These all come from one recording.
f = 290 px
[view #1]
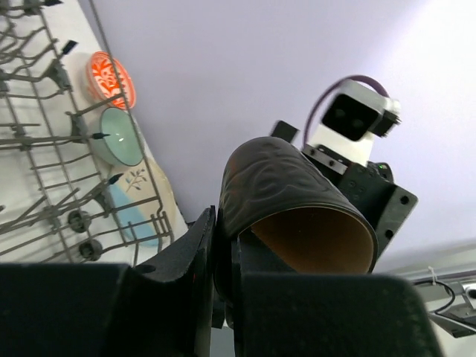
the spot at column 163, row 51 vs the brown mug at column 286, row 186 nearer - The brown mug at column 286, row 186.
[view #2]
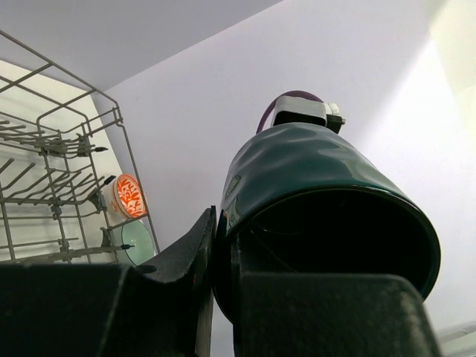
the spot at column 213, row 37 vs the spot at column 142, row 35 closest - The spot at column 142, row 35.
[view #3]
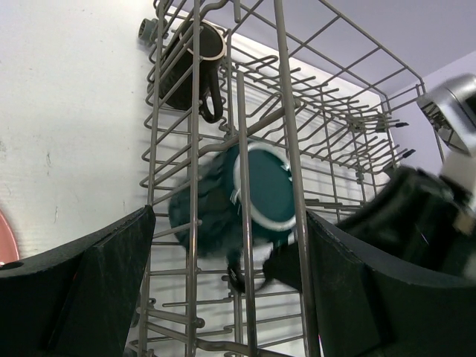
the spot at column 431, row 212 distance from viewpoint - 15 centimeters.
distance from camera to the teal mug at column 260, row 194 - 21 centimeters.
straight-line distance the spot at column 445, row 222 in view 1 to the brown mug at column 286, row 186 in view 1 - 77 centimeters.
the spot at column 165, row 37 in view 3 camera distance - 37 centimeters.
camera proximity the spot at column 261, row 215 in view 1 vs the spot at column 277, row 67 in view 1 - The spot at column 261, row 215 in view 1.
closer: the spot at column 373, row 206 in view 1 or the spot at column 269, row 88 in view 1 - The spot at column 373, row 206 in view 1.
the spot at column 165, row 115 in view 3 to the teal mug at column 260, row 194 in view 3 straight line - 21 centimeters.
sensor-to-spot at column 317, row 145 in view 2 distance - 13 centimeters.
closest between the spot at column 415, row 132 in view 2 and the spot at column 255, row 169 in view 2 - The spot at column 255, row 169 in view 2.
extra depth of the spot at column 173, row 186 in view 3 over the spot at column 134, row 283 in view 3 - 21 centimeters.
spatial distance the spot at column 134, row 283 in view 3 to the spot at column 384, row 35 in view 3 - 66 centimeters.
